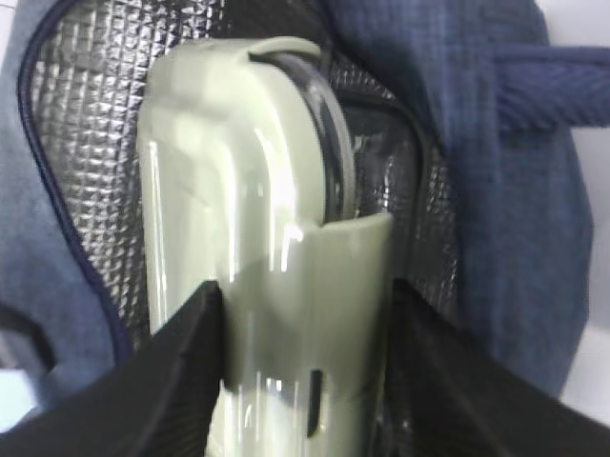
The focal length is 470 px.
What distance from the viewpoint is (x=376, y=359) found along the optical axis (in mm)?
104

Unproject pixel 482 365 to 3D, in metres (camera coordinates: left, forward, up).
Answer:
(-0.030, 0.079, -0.026)

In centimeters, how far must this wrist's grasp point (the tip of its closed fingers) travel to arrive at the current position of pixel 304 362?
2.8

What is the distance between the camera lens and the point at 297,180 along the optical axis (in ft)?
0.293

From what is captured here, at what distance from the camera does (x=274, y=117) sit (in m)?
0.091

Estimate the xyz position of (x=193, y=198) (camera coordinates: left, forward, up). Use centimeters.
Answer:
(2.8, 11.5, 0.3)

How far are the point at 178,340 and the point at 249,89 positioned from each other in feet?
0.166

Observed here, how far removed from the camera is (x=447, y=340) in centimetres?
8.7

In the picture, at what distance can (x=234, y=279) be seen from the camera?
0.097 metres

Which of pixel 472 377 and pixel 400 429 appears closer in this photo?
pixel 472 377

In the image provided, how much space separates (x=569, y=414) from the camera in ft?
0.214

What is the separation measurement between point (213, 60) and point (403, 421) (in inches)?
3.51

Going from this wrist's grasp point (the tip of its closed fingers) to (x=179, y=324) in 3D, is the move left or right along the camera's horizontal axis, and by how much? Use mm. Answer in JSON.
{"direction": "left", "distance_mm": 24}

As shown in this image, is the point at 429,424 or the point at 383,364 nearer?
the point at 429,424

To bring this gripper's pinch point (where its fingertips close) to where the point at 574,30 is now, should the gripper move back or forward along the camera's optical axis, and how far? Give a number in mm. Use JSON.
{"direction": "forward", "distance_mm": 96}

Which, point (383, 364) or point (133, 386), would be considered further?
point (383, 364)

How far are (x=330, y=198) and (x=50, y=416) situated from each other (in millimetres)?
59

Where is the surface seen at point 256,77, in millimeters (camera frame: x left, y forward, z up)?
(10, 95, 27)

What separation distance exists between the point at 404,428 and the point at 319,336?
2.7 cm

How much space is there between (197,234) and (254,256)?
2.7 centimetres

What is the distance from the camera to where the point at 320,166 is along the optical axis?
9.2 centimetres

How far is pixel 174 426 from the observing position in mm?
72

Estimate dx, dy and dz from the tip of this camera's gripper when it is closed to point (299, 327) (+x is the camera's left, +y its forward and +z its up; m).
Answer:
(0.000, -0.029, 0.002)

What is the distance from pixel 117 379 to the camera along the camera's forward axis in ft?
0.245

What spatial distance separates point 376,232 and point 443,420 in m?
0.037
